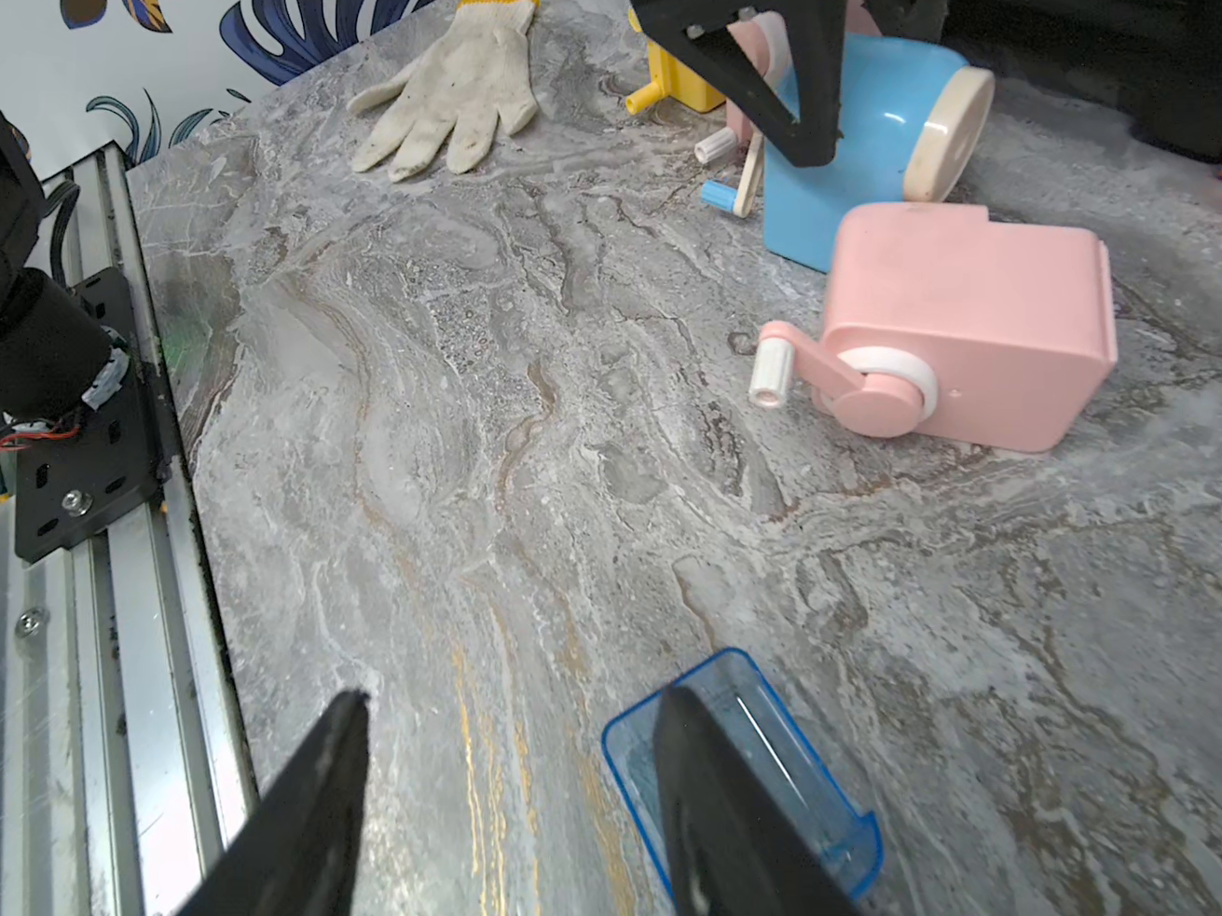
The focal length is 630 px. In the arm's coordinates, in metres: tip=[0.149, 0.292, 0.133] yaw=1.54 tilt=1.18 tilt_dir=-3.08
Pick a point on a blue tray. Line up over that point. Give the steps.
Blue tray: at (727, 682)
Going straight down, the gripper lands at: (612, 836)
Error right in the picture: about 0.040 m
Error up in the picture: about 0.038 m
Picture right, in the arm's axes = (cos(yaw), sin(yaw)) = (cos(1.54), sin(1.54)) = (0.031, 1.000)
Picture up, in the arm's axes = (-sin(yaw), cos(yaw)) = (-1.000, 0.031)
Move = error right * picture right + error up * picture up = 0.040 * (0.031, 1.000) + 0.038 * (-1.000, 0.031) = (-0.037, 0.041) m
Target = tip + move = (0.149, 0.292) + (-0.037, 0.041) = (0.112, 0.333) m
Distance to move = sqrt((-0.037)^2 + 0.041^2) = 0.055 m
Lined up before the move (within 0.02 m)? 0.055 >= 0.02, so no
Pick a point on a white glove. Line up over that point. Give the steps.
White glove: at (466, 85)
Going straight down, the gripper lands at: (612, 836)
Error right in the picture: about -0.067 m
Error up in the picture: about 0.424 m
Picture right, in the arm's axes = (cos(yaw), sin(yaw)) = (cos(1.54), sin(1.54)) = (0.031, 1.000)
Picture up, in the arm's axes = (-sin(yaw), cos(yaw)) = (-1.000, 0.031)
Move = error right * picture right + error up * picture up = -0.067 * (0.031, 1.000) + 0.424 * (-1.000, 0.031) = (-0.426, -0.054) m
Target = tip + move = (0.149, 0.292) + (-0.426, -0.054) = (-0.277, 0.238) m
Distance to move = sqrt((-0.426)^2 + (-0.054)^2) = 0.429 m
Lined up before the move (within 0.02 m)? 0.429 >= 0.02, so no
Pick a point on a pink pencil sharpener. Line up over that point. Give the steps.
Pink pencil sharpener: at (964, 345)
Going straight down, the gripper lands at: (612, 836)
Error right in the picture: about 0.127 m
Error up in the picture: about 0.112 m
Picture right, in the arm's axes = (cos(yaw), sin(yaw)) = (cos(1.54), sin(1.54)) = (0.031, 1.000)
Picture up, in the arm's axes = (-sin(yaw), cos(yaw)) = (-1.000, 0.031)
Move = error right * picture right + error up * picture up = 0.127 * (0.031, 1.000) + 0.112 * (-1.000, 0.031) = (-0.108, 0.130) m
Target = tip + move = (0.149, 0.292) + (-0.108, 0.130) = (0.041, 0.422) m
Distance to move = sqrt((-0.108)^2 + 0.130^2) = 0.169 m
Lined up before the move (within 0.02 m)? 0.169 >= 0.02, so no
